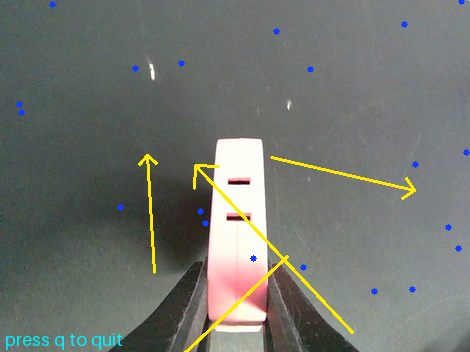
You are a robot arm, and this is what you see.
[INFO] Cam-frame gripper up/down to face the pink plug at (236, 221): up
